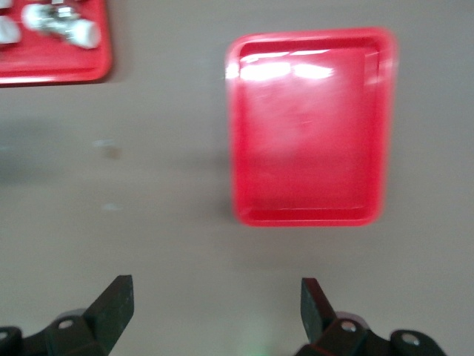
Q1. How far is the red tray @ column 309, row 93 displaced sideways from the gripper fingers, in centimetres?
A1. 13.9 centimetres right

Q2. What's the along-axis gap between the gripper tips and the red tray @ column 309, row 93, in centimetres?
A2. Around 35.7 centimetres

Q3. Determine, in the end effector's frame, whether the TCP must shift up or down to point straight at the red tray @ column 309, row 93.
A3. Up

